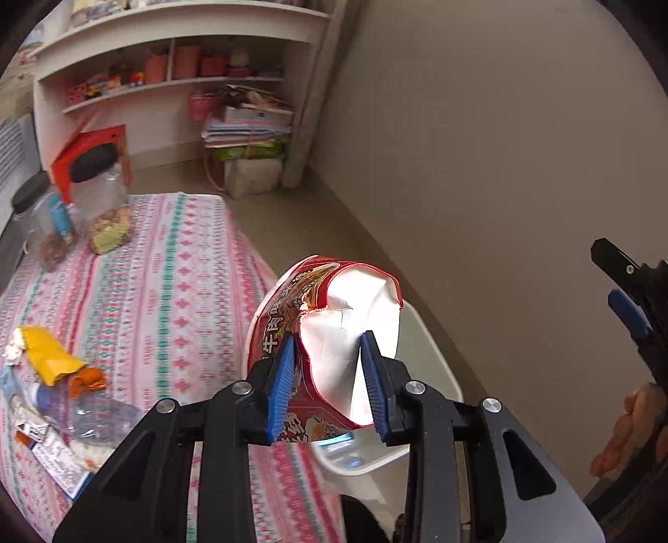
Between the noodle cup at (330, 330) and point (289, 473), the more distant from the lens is point (289, 473).
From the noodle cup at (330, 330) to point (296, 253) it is 0.695 m.
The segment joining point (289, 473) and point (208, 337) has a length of 0.186 m.
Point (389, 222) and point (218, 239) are 0.498 m apart.
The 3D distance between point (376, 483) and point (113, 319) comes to 0.583 m.
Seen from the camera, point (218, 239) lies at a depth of 0.398 m.
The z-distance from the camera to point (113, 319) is 0.256 m.
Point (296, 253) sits 0.798 m from the camera.
